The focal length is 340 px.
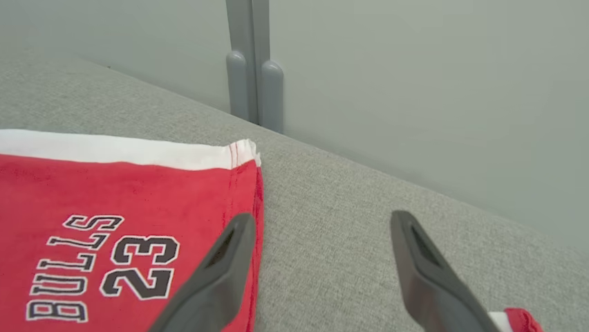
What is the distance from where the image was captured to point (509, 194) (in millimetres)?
548

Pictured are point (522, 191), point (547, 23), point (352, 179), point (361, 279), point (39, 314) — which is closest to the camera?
point (39, 314)

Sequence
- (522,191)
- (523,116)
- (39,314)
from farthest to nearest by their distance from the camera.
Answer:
(522,191) → (523,116) → (39,314)

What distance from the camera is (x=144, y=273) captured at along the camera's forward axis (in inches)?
7.14

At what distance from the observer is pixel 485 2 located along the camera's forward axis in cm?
40.5

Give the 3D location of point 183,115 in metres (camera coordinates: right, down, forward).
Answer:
(-0.095, -0.043, 0.305)

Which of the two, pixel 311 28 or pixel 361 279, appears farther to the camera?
pixel 311 28

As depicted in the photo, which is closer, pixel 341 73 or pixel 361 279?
pixel 361 279

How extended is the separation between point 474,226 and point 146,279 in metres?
0.218

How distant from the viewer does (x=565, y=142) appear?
18.11 inches

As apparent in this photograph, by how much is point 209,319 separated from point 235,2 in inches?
21.92

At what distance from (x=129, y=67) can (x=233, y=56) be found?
0.273m

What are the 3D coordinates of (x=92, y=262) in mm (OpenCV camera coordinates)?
(-108, 52, 183)

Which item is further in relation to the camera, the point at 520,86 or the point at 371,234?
the point at 520,86

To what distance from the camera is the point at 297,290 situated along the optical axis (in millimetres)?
189

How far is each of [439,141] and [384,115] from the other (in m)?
0.096

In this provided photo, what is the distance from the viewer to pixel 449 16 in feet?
1.414

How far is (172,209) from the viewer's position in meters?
0.217

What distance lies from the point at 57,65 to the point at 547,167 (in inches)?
25.02

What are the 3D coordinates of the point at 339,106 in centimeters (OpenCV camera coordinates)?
(7.7, -9.8, 58.7)

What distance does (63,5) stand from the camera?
71.3 centimetres

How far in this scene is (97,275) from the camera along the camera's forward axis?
177mm

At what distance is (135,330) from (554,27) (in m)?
0.499
